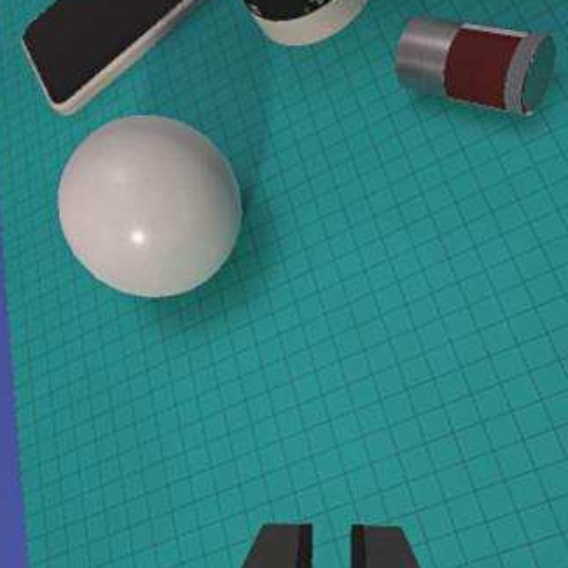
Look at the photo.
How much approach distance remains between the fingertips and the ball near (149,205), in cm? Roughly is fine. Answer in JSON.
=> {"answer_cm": 12}
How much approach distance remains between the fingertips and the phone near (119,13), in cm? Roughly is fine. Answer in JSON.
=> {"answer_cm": 28}
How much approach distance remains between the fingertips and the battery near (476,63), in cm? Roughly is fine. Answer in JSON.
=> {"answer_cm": 15}
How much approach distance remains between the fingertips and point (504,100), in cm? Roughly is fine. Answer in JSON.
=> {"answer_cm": 15}
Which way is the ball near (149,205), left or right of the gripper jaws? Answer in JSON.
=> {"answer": "left"}
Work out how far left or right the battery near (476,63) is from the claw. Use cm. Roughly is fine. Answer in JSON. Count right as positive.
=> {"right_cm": 5}
